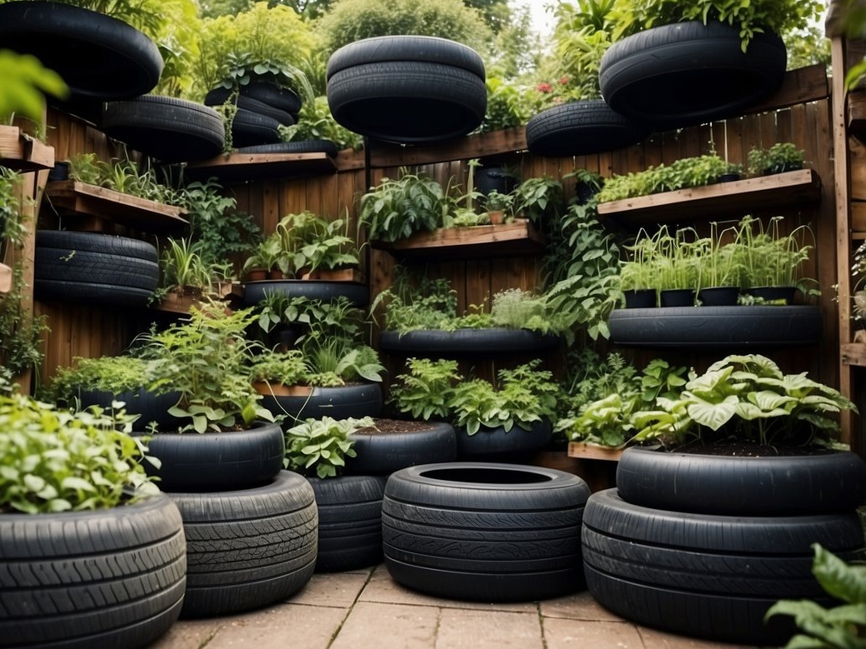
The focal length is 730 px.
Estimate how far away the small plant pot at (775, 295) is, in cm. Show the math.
Opposite edges: (747, 291), (795, 295)
Real size ≈ 22.3 cm
Apparent size = √((795 − 747)² + (295 − 291)²) = 48 px
Depth = focal length × real size ÷ apparent size = 730 × 22.3 ÷ 48 = 339.1 cm
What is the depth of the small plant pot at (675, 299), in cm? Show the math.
Opposite edges: (659, 298), (694, 297)
Real size ≈ 16.7 cm
Apparent size = √((694 − 659)² + (298 − 297)²) = 35 px
Depth = focal length × real size ÷ apparent size = 730 × 16.7 ÷ 35 = 348.3 cm
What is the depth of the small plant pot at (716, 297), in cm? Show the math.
Opposite edges: (697, 297), (738, 296)
Real size ≈ 19.2 cm
Apparent size = √((738 − 697)² + (297 − 296)²) = 41 px
Depth = focal length × real size ÷ apparent size = 730 × 19.2 ÷ 41 = 341.9 cm
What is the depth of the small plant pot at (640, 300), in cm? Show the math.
Opposite edges: (623, 299), (657, 298)
Real size ≈ 16.5 cm
Apparent size = √((657 − 623)² + (299 − 298)²) = 34 px
Depth = focal length × real size ÷ apparent size = 730 × 16.5 ÷ 34 = 354.3 cm
